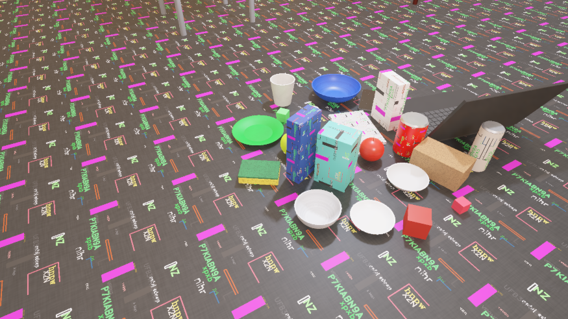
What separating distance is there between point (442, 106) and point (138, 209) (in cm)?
98.5

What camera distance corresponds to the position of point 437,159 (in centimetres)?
84.0

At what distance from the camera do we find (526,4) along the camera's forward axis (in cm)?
201.5

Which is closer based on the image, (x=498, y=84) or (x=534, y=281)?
(x=534, y=281)

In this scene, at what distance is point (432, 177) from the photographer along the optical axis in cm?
87.2

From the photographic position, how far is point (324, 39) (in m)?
1.612

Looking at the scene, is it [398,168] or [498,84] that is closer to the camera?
[398,168]

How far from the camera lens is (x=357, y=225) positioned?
742 millimetres

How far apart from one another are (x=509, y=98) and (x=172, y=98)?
3.377 feet

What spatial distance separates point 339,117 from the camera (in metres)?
1.086

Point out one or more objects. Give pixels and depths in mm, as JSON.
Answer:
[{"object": "sponge", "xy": [259, 172], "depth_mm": 864}, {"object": "box", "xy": [389, 99], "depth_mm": 995}, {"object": "bowl", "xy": [317, 208], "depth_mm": 800}]

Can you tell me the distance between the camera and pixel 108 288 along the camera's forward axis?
651 millimetres

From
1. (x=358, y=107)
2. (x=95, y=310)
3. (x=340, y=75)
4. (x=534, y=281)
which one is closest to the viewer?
(x=95, y=310)

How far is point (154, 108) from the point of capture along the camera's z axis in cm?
114.8

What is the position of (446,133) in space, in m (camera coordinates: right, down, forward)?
(0.464, -0.073, 0.962)

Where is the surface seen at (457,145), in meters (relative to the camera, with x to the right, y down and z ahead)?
(0.511, -0.041, 0.989)

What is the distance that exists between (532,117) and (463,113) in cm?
43.3

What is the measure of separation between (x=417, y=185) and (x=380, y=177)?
9.4cm
